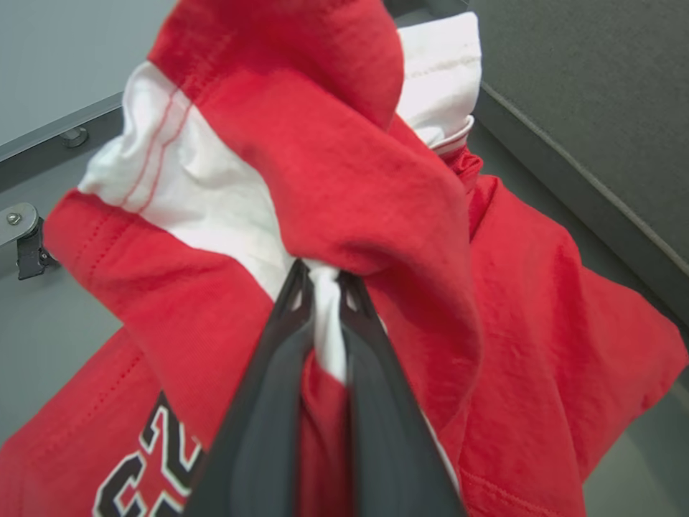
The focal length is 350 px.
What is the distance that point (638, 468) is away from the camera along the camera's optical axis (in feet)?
1.211

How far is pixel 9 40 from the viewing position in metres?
0.314

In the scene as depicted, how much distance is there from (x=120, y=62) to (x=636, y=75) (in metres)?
0.534

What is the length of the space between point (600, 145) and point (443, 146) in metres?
0.284

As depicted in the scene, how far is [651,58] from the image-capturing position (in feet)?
0.873

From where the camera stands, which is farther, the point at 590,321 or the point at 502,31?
the point at 502,31

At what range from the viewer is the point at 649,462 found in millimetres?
372

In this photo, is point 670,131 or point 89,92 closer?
point 670,131

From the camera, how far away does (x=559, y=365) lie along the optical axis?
21.5 centimetres

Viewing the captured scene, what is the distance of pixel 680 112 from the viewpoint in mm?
269

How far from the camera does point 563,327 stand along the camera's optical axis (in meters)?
0.221

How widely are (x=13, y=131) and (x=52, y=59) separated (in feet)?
0.362

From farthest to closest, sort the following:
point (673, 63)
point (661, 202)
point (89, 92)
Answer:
point (89, 92) > point (661, 202) > point (673, 63)

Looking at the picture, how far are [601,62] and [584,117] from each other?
0.162 ft

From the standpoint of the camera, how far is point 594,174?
35.5 centimetres

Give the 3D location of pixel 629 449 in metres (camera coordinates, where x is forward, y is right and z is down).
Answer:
(0.376, 0.294, 0.197)

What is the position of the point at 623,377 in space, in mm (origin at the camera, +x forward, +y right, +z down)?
(213, 162, 69)

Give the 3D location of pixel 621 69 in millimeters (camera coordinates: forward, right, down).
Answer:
(287, 225, -153)

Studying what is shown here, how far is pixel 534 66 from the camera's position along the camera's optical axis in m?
0.345

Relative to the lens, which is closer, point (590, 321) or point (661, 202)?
point (590, 321)

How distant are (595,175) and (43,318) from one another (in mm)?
626

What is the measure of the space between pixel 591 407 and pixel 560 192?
287mm

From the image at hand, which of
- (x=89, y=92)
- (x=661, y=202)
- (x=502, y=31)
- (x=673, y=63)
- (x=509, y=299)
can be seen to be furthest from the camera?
(x=89, y=92)
